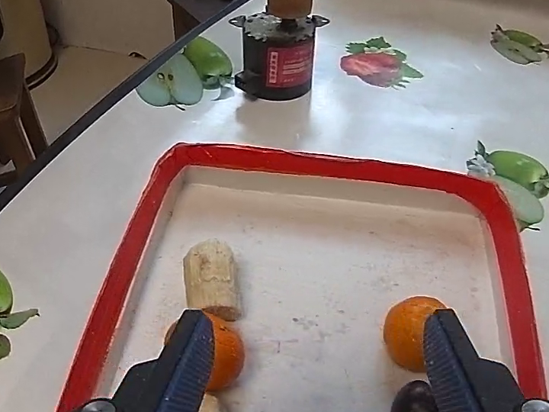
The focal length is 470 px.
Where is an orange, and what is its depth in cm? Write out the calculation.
Location: (406, 319)
Edge pixels: (398, 364), (420, 296)
Size in the image = √((420 − 398)² + (364 − 296)²) = 71 px
True size ≈ 3.4 cm
Distance from the camera = focal length × true size ÷ size in the image = 470 × 3.4 ÷ 71 = 22.5 cm
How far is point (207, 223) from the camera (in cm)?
27.1
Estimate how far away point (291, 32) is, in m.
0.337
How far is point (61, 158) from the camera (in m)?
0.272
